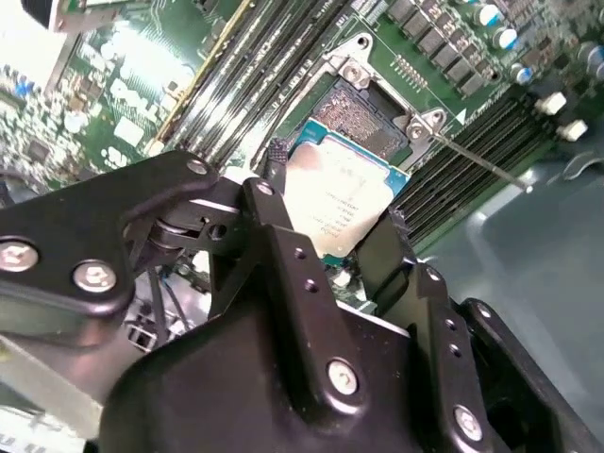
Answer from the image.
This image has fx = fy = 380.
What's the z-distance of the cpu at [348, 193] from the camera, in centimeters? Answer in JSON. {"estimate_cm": 14.2}
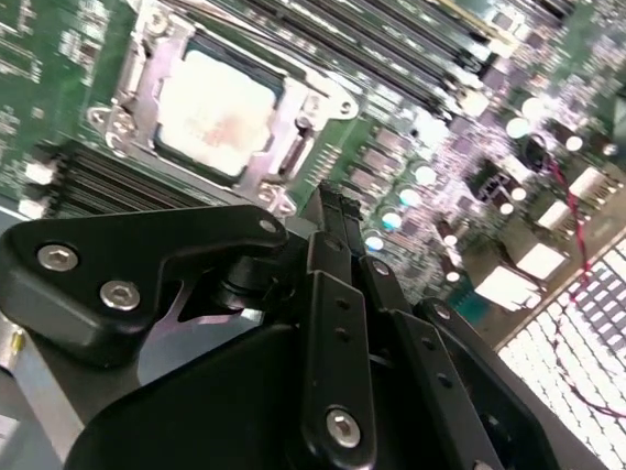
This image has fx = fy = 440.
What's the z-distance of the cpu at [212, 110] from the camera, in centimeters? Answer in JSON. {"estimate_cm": 18.0}
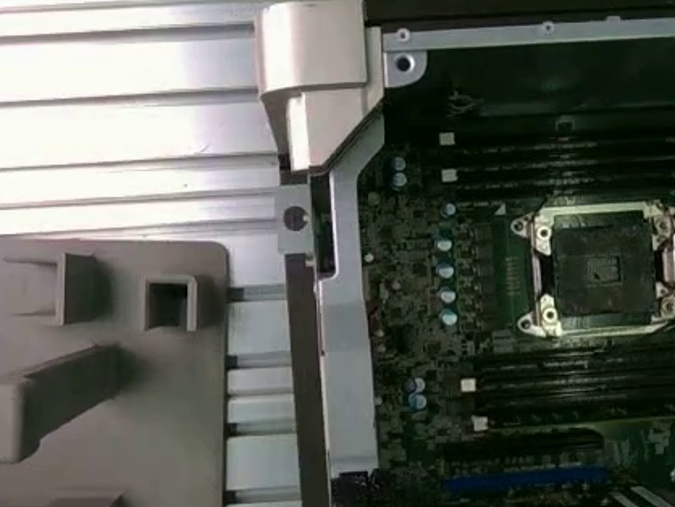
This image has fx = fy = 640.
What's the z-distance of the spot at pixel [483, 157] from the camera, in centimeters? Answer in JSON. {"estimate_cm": 36.6}
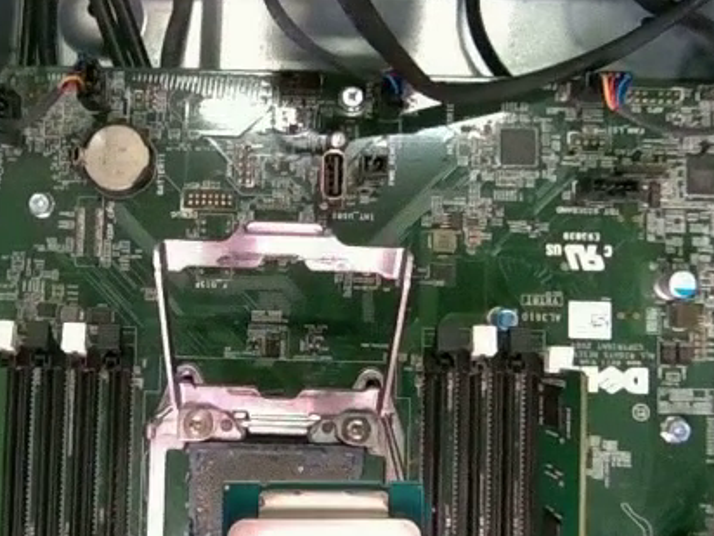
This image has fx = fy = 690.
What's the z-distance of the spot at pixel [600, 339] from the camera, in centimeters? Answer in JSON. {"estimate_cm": 21.8}
